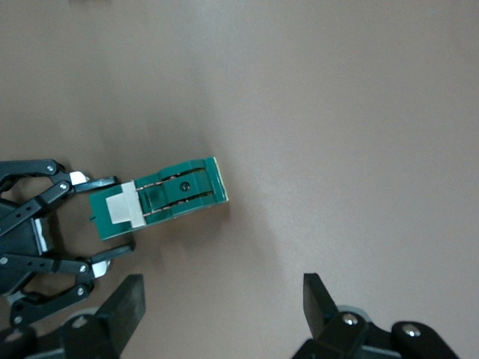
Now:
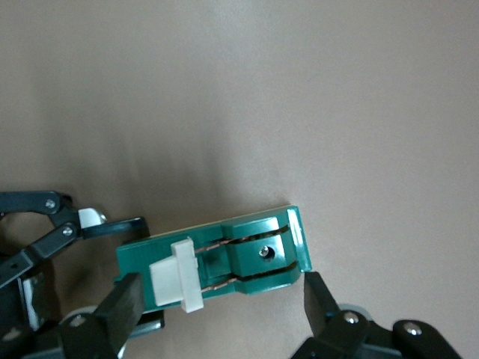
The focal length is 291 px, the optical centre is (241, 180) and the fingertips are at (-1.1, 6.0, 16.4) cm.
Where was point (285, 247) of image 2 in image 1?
[199, 181]
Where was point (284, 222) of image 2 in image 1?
[198, 165]
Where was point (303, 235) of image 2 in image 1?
[220, 177]
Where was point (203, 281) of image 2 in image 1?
[147, 210]
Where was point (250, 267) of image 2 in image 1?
[174, 196]
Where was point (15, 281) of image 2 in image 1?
[29, 219]
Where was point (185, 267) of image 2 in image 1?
[130, 198]
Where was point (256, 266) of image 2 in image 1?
[178, 195]
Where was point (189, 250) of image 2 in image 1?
[131, 187]
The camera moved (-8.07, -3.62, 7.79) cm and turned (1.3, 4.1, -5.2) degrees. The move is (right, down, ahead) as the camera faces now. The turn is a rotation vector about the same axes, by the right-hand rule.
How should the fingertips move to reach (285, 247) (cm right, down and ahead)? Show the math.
In image 1: (199, 181)
Lens distortion: small
With the camera's turn undone = (199, 181) rotated by (-1.3, -4.1, 5.2) degrees = (177, 183)
Parallax in x = 177 − 285 = -108 px
Pixels from centre = 177 − 241 = -64 px
Depth = (focal length × move right − pixels from centre × move ahead) ÷ parallax = (291 × (-8.07) − (-64) × 7.79) ÷ (-108) = (-2348.37 − (-498.56)) ÷ (-108) = -1849.81 ÷ (-108) = 17.1 cm
Right of the camera = (x − centre x) × depth ÷ focal length = (285 − 241) × 17.1 ÷ 291 = 2.6 cm
Down from the camera = (y − centre y) × depth ÷ focal length = (247 − 180) × 17.1 ÷ 291 = 3.9 cm
Offset = (right, down, depth) − fingertips = (2.6, 3.9, 17.1) − (-1.1, 6.0, 16.4) = (3.7, -2.1, 0.7) cm
Would the fingertips close on that exact spot? no
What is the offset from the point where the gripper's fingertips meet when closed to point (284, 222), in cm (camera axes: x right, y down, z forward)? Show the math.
In image 1: (198, 165)
Lens distortion: small
With the camera's turn undone = (198, 165) rotated by (-1.3, -4.1, 5.2) degrees = (178, 167)
Parallax in x = 178 − 284 = -106 px
Pixels from centre = 178 − 241 = -63 px
Depth = (focal length × move right − pixels from centre × move ahead) ÷ parallax = (291 × (-8.07) − (-63) × 7.79) ÷ (-106) = (-2348.37 − (-490.77)) ÷ (-106) = -1857.6 ÷ (-106) = 17.5 cm
Right of the camera = (x − centre x) × depth ÷ focal length = (284 − 241) × 17.5 ÷ 291 = 2.6 cm
Down from the camera = (y − centre y) × depth ÷ focal length = (222 − 180) × 17.5 ÷ 291 = 2.5 cm
Offset = (right, down, depth) − fingertips = (2.6, 2.5, 17.5) − (-1.1, 6.0, 16.4) = (3.7, -3.5, 1.1) cm
Would the fingertips close on that exact spot? no
